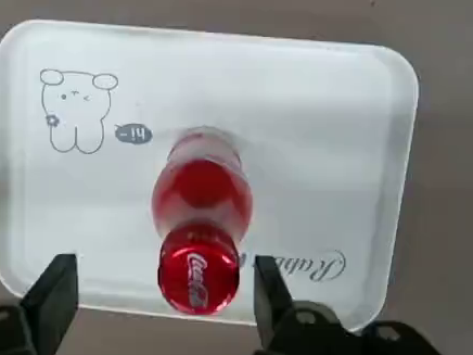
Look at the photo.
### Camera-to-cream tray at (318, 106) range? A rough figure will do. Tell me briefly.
31 centimeters from the camera.

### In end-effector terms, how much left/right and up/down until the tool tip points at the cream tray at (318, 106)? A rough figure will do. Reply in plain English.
Needs 10 centimeters right and 5 centimeters up to point at the cream tray at (318, 106).

